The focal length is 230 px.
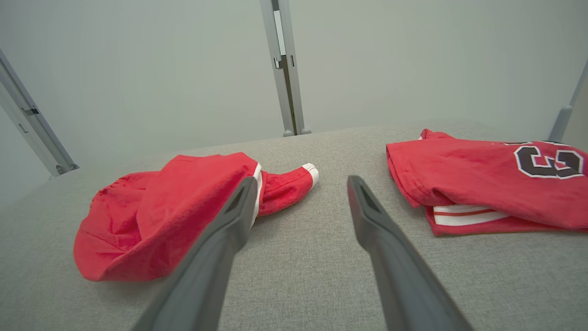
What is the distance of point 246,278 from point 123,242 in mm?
140

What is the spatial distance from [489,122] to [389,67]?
0.454 meters

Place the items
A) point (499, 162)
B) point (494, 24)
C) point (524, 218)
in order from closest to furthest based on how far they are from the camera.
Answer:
1. point (524, 218)
2. point (499, 162)
3. point (494, 24)

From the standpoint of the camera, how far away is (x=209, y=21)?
28.45 inches

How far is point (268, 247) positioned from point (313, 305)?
75 millimetres

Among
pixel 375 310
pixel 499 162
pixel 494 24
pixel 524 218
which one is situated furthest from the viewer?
pixel 494 24

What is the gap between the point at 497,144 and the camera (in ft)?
0.928

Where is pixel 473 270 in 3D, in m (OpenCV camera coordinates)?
(0.162, 0.094, 0.197)

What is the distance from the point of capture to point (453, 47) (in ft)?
2.358

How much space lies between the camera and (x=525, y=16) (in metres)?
0.651

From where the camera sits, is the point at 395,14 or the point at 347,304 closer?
the point at 347,304

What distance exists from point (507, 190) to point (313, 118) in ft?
2.247

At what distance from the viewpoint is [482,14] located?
26.19 inches

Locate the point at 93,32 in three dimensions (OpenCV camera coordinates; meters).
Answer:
(-0.685, -0.455, 0.739)

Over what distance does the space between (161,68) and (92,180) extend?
50.8 cm

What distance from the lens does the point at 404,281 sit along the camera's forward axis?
0.061 meters

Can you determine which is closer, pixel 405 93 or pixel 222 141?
pixel 405 93

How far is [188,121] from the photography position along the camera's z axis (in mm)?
891

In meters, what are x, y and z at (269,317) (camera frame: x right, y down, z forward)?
(-0.020, 0.131, 0.194)

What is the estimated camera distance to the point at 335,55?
0.755m

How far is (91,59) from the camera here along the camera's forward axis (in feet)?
2.562

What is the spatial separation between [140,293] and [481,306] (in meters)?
0.311

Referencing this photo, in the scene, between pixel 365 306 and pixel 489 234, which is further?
pixel 489 234
